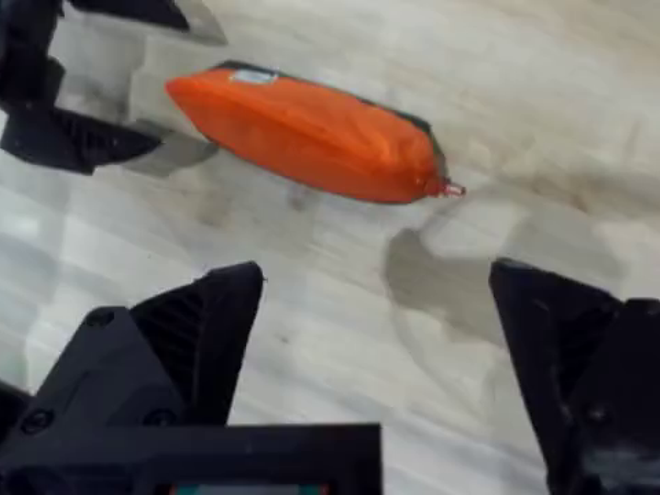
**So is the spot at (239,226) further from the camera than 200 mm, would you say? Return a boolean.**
true

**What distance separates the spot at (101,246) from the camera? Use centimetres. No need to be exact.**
Somewhere near 53 cm.

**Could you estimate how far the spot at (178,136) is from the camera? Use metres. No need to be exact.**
It's 0.50 m away.

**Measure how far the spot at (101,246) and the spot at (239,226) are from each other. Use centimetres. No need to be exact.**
Looks like 15 cm.

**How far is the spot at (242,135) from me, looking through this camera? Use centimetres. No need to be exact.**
That's 41 cm.

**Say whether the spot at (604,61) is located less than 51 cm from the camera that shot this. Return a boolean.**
true

